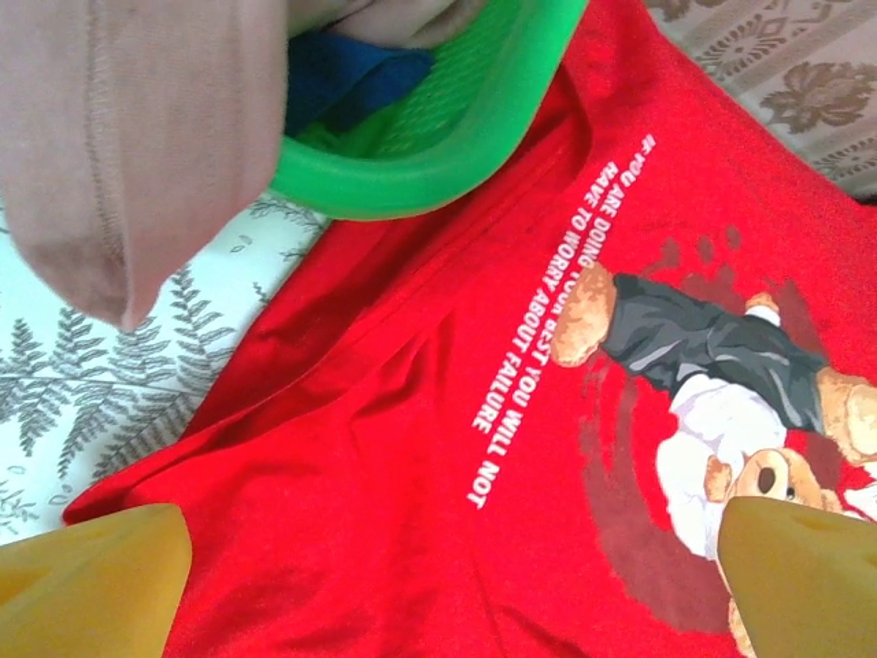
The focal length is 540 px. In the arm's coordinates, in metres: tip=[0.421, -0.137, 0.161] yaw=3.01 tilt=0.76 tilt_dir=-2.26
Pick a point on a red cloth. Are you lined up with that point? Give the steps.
Red cloth: at (330, 473)
Spot straight below the gripper: (299, 468)
Offset right in the picture ≈ 0.013 m
Offset up in the picture ≈ -0.002 m
Picture right, in the arm's axes = (cos(yaw), sin(yaw)) = (cos(3.01), sin(3.01)) = (-0.991, 0.131)
Picture up, in the arm's axes = (-sin(yaw), cos(yaw)) = (-0.131, -0.991)
Move = offset right × picture right + offset up × picture up = 0.013 × (-0.991, 0.131) + (-0.002) × (-0.131, -0.991) = (-0.013, 0.004) m
Goal = tip + move = (0.421, -0.137) + (-0.013, 0.004) = (0.408, -0.133) m
Distance to move = √((-0.013)² + 0.004²) = 0.014 m
Lined up (within 0.02 m)? 0.014 < 0.02, so yes
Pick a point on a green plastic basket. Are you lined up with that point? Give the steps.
Green plastic basket: at (483, 102)
Spot straight below the gripper: (299, 468)
Offset right in the picture ≈ 0.038 m
Offset up in the picture ≈ 0.120 m
Picture right, in the arm's axes = (cos(yaw), sin(yaw)) = (cos(3.01), sin(3.01)) = (-0.991, 0.131)
Picture up, in the arm's axes = (-sin(yaw), cos(yaw)) = (-0.131, -0.991)
Move = offset right × picture right + offset up × picture up = 0.038 × (-0.991, 0.131) + 0.120 × (-0.131, -0.991) = (-0.053, -0.114) m
Goal = tip + move = (0.421, -0.137) + (-0.053, -0.114) = (0.368, -0.251) m
Distance to move = √((-0.053)² + (-0.114)²) = 0.126 m
Lined up (within 0.02 m)? 0.126 ≥ 0.02, so no
